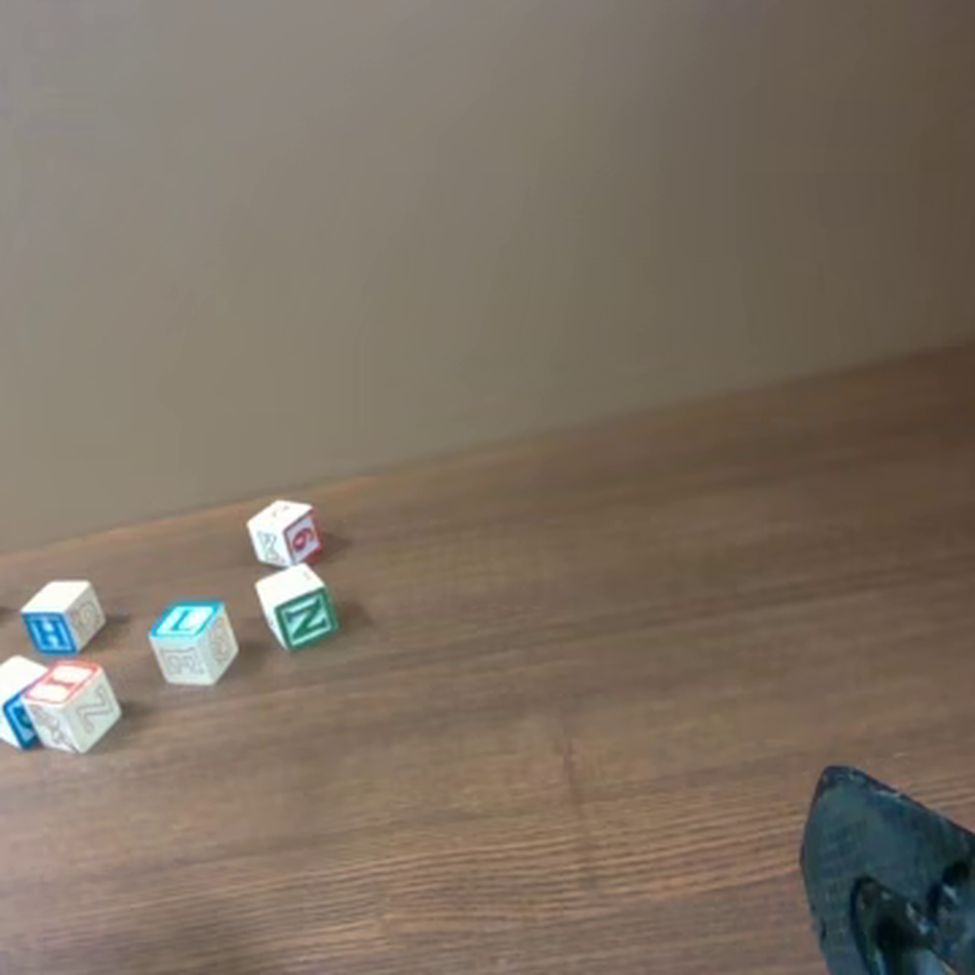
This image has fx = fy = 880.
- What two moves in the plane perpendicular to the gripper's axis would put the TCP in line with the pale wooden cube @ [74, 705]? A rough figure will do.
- left 146 millimetres, down 194 millimetres
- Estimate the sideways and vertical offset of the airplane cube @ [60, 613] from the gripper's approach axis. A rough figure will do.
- left 181 millimetres, down 196 millimetres
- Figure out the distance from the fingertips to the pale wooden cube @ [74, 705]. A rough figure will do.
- ~355 millimetres
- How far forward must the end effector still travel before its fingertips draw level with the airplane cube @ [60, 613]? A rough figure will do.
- ~341 millimetres
